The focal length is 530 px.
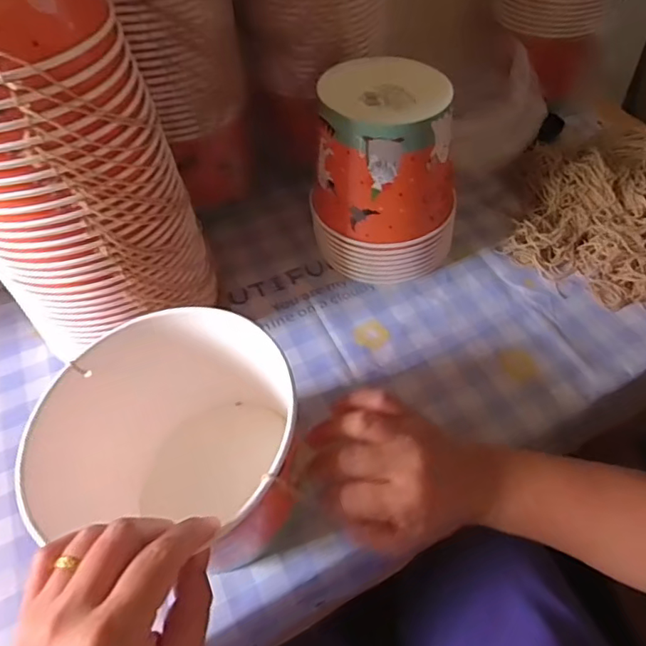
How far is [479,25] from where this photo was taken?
718 mm

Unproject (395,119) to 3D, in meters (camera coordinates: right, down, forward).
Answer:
(0.068, -0.186, 0.464)

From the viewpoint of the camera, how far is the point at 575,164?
1.959 feet

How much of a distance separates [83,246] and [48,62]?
0.463ft

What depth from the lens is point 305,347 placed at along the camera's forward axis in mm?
559

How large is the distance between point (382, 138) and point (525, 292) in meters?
0.245

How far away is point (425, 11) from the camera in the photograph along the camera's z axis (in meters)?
0.734

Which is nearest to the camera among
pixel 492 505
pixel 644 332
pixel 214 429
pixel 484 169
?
pixel 492 505

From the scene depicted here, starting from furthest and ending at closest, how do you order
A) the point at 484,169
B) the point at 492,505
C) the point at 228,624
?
the point at 484,169, the point at 228,624, the point at 492,505

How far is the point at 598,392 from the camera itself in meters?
0.498

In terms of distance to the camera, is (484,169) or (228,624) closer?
(228,624)

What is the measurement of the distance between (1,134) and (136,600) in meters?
0.284

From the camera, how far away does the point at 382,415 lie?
35.6cm

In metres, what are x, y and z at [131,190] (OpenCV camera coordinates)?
(-0.140, -0.102, 0.423)

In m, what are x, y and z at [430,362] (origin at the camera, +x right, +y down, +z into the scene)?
(0.111, 0.039, 0.528)

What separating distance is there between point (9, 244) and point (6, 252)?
1.2 centimetres

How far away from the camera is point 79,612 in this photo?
265mm

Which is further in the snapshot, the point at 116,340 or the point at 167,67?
the point at 167,67

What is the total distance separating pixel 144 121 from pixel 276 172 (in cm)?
33.0

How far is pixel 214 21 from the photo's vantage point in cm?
50.1

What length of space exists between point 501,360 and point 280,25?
415mm

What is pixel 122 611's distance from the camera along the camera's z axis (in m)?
0.263
